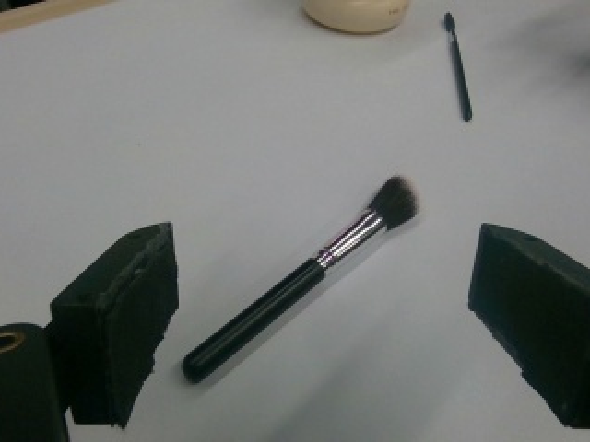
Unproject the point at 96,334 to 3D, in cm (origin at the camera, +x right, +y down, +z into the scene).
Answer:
(-3.2, 1.8, 6.4)

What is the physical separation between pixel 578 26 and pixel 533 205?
0.286 m

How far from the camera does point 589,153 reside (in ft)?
0.900

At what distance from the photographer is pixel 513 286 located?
84 millimetres

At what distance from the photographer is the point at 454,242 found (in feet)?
0.716

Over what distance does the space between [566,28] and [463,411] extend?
0.410 m

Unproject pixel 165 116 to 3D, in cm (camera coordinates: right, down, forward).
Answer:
(-8.8, -7.1, 27.0)

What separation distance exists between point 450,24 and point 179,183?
0.311m

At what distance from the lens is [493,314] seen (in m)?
0.090

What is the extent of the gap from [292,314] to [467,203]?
127 mm

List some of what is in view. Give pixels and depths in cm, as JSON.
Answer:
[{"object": "brush", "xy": [305, 277], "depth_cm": 19.1}]

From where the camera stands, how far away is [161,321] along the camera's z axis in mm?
85

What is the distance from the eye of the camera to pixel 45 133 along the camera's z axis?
0.252 m

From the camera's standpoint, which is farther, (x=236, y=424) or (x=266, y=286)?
(x=266, y=286)

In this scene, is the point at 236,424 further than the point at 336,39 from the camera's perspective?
No

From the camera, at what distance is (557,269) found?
2.95 inches

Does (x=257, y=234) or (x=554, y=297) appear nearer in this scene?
(x=554, y=297)

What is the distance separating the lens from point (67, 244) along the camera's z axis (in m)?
0.200
